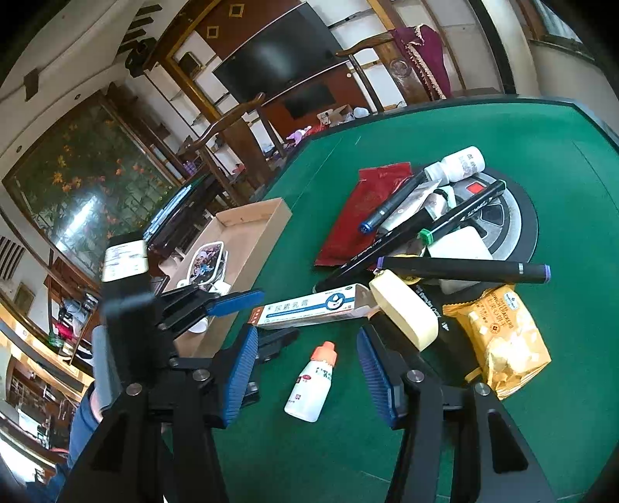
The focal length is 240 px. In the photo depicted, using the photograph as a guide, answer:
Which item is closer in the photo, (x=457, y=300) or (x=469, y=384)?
(x=469, y=384)

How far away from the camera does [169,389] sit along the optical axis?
0.07m

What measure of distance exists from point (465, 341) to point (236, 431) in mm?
231

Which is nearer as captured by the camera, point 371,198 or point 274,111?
point 371,198

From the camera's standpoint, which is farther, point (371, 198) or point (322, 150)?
point (322, 150)

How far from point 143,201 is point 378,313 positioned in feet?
10.56

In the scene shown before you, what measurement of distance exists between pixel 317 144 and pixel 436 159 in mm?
409

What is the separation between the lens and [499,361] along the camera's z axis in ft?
0.34

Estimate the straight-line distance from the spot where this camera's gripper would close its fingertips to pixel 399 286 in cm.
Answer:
7.6

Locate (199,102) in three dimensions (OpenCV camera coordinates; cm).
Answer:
(-123.8, -191.2, 207.2)

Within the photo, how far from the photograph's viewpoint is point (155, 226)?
1548 mm

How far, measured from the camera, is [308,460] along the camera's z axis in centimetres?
15.1

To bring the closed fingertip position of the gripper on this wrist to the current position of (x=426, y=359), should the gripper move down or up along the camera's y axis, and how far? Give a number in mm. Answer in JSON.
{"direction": "down", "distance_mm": 33}

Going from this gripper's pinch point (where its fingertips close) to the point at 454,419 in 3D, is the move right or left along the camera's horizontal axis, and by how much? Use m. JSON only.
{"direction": "right", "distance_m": 0.049}

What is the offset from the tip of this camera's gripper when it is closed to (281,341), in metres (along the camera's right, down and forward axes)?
(-0.024, 0.031, 0.083)

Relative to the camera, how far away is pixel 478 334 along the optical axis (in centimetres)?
12.2

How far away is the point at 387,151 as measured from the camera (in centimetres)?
39.5

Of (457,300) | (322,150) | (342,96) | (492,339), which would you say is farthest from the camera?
(342,96)

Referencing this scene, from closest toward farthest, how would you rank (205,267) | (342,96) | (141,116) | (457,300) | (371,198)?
(457,300) → (371,198) → (205,267) → (342,96) → (141,116)

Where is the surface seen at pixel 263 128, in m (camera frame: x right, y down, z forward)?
(-0.484, -1.591, 2.361)

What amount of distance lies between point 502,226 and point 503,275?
93mm

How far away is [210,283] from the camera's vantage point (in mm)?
345

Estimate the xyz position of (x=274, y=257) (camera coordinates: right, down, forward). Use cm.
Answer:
(-4.7, -1.5, 35.9)

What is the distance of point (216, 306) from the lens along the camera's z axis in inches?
7.71

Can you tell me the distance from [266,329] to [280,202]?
0.722 feet

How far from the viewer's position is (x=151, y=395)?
6.2cm

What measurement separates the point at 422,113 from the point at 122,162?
325.9 cm
